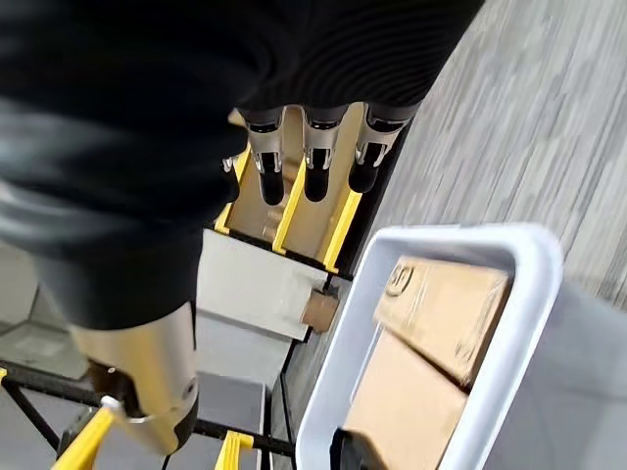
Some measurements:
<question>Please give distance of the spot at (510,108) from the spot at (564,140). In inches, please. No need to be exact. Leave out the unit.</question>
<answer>10</answer>
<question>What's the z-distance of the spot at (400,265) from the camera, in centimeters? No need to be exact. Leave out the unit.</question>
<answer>46</answer>
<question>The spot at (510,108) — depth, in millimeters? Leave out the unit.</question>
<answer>879</answer>
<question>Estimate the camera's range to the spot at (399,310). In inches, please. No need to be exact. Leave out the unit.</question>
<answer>17</answer>
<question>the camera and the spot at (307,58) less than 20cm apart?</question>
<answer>Yes.</answer>
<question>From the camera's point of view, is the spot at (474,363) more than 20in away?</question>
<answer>No.</answer>
